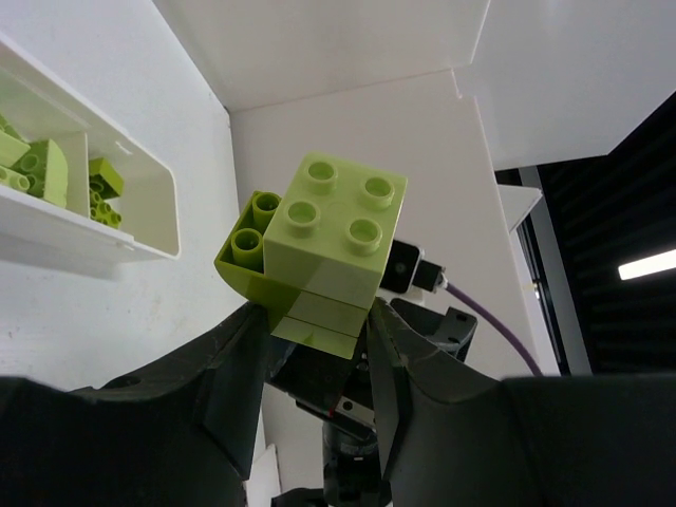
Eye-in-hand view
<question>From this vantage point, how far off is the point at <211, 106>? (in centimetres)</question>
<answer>Close to 79 cm.</answer>
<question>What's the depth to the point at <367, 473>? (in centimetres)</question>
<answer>About 34 cm.</answer>
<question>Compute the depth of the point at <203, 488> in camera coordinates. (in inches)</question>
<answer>Around 3 in.</answer>
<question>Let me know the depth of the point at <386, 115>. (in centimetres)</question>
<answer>91 cm from the camera.</answer>
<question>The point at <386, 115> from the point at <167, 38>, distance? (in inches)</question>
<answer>They're about 18 in apart.</answer>
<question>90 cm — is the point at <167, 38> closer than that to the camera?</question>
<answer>yes</answer>
